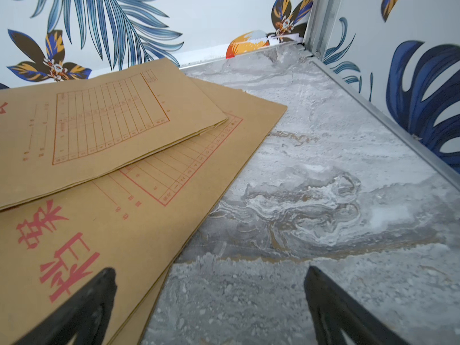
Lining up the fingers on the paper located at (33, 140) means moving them 22.9 cm to the left and 0.8 cm up.
